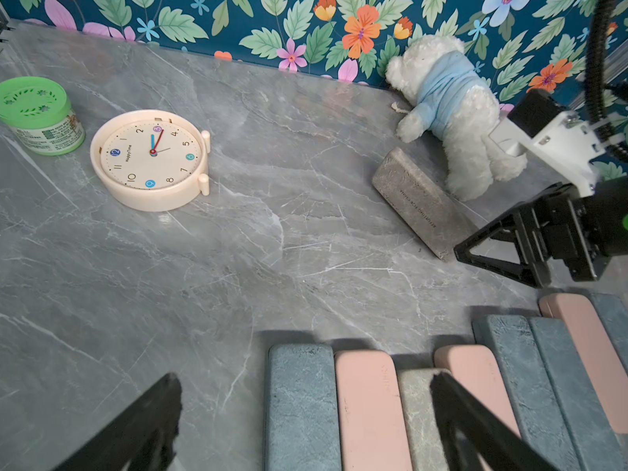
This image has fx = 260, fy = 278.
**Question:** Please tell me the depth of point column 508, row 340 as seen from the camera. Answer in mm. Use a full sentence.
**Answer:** The camera depth at point column 508, row 340 is 329 millimetres.

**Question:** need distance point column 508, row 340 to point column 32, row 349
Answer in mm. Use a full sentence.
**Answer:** From point column 508, row 340 to point column 32, row 349 it is 507 millimetres.

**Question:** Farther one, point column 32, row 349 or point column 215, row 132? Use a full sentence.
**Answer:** Of point column 32, row 349 and point column 215, row 132, the more distant from the viewpoint is point column 215, row 132.

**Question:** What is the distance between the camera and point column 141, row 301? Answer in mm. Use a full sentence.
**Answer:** Seen from the camera, point column 141, row 301 lies at a depth of 276 millimetres.

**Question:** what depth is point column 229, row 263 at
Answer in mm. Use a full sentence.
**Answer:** The z-distance from the camera to point column 229, row 263 is 317 millimetres.

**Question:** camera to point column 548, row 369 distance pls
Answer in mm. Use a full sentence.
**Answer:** Relative to the camera, point column 548, row 369 sits at a depth of 325 millimetres.

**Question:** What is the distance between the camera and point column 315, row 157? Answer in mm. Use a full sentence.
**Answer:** Relative to the camera, point column 315, row 157 sits at a depth of 430 millimetres.

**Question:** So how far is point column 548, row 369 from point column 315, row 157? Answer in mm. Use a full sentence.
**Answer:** Point column 548, row 369 and point column 315, row 157 are 410 millimetres apart.

